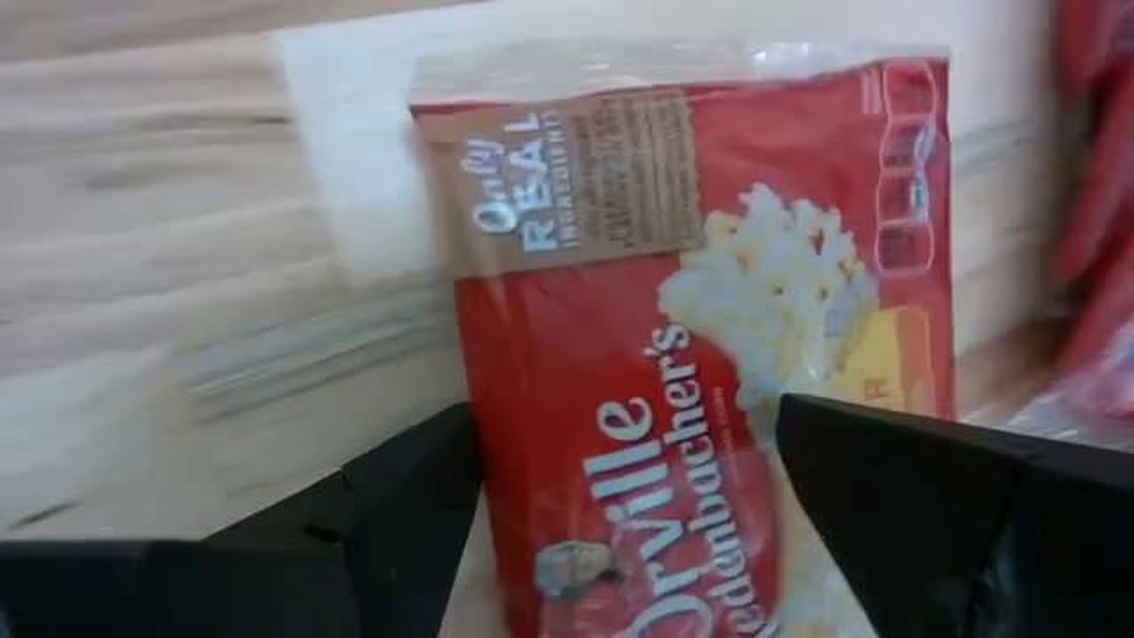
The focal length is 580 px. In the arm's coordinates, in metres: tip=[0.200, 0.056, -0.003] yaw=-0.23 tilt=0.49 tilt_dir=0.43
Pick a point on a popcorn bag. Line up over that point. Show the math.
Popcorn bag: pixel (695, 186)
Spot straight below the gripper: (625, 424)
Gap right in the image: about 0.005 m
Gap up in the image: about 0.042 m
Image right, in the arm's axes = (cos(yaw), sin(yaw)) = (cos(-0.23), sin(-0.23)) = (0.974, -0.228)
Image up, in the arm's axes = (-sin(yaw), cos(yaw)) = (0.228, 0.974)
Move = gap right * image right + gap up * image up = 0.005 * (0.974, -0.228) + 0.042 * (0.228, 0.974) = (0.014, 0.040) m
New position = tip + move = (0.200, 0.056) + (0.014, 0.040) = (0.214, 0.096) m
Distance to move = sqrt(0.014^2 + 0.040^2) = 0.042 m
Already lined up (within 0.02 m)? 0.042 >= 0.02, so no
